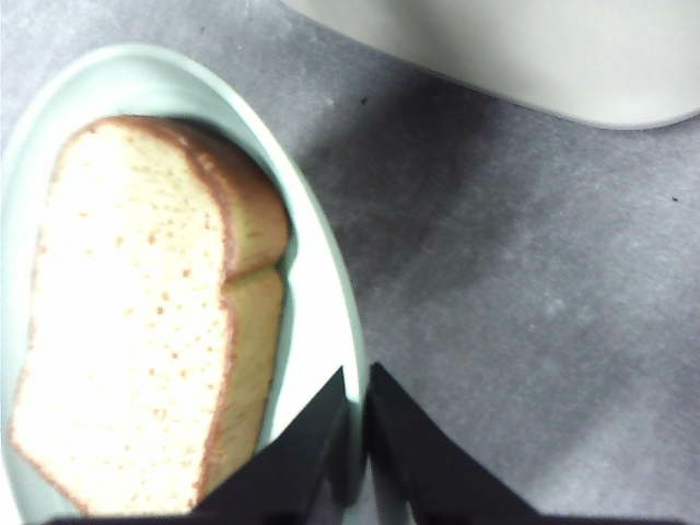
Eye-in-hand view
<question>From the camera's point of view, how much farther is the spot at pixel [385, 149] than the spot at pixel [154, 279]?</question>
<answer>11.3cm</answer>
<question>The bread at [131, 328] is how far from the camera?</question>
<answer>14.4cm</answer>
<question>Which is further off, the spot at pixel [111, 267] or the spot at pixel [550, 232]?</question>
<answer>the spot at pixel [550, 232]</answer>
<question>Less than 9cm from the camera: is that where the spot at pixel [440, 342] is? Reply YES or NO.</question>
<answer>NO</answer>
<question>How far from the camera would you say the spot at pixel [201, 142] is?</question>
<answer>13.4cm</answer>
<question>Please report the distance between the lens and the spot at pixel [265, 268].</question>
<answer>13.6cm</answer>
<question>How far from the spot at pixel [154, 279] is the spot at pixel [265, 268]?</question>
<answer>3.2cm</answer>
